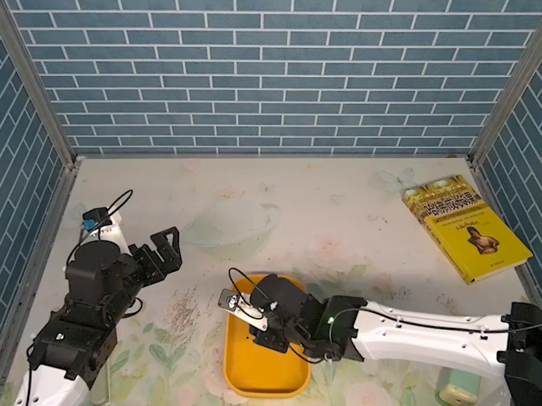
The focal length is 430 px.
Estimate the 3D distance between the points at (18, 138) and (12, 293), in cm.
36.6
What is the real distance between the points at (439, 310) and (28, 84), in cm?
110.2
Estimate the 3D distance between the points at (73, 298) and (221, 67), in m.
0.687
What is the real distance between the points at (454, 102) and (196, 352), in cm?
89.6
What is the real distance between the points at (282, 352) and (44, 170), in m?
0.806
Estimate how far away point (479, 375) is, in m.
0.484
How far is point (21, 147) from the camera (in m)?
1.038
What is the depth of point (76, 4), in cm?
92.7
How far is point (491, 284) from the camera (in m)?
0.980
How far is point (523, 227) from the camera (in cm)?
108.2
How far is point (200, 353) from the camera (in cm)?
87.7
